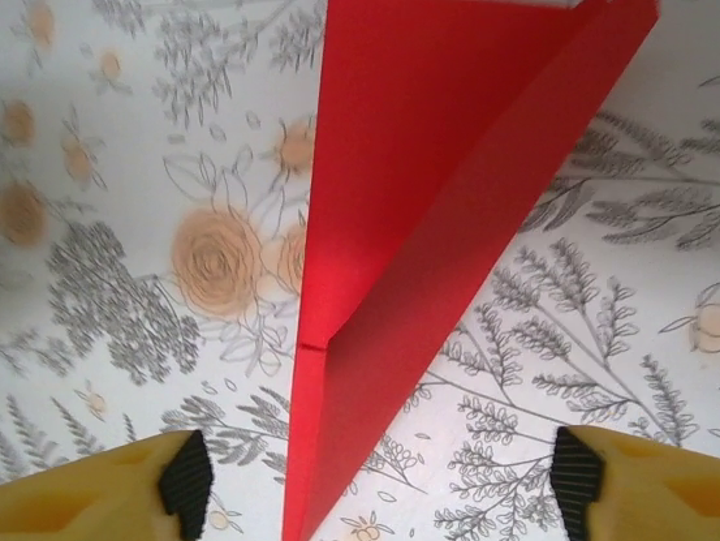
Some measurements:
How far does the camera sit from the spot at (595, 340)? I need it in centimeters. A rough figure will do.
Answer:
Around 15cm.
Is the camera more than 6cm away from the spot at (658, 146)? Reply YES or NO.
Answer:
YES.
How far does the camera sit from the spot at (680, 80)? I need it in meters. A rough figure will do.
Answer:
Around 0.13m.
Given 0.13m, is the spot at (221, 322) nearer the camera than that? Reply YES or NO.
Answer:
NO.
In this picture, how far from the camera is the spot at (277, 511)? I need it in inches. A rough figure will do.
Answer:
Around 8in.
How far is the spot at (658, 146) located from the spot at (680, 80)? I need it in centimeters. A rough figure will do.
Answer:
Around 2cm.
